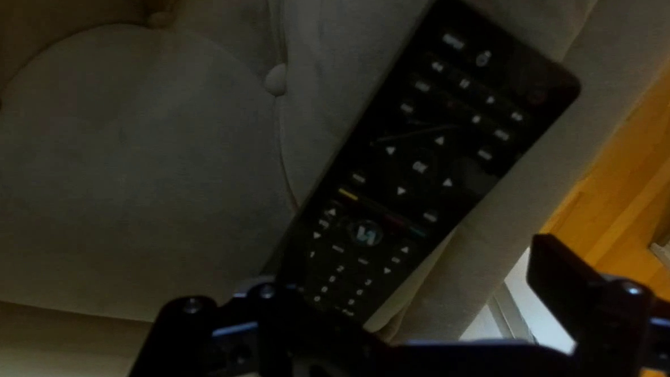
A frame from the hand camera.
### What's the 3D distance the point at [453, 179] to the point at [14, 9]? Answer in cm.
29.8

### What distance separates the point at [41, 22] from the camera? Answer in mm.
274

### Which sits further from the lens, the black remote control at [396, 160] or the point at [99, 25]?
point at [99, 25]

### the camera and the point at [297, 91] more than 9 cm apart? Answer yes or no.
Yes

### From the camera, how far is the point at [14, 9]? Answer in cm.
27.3

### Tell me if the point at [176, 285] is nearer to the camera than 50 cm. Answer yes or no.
Yes

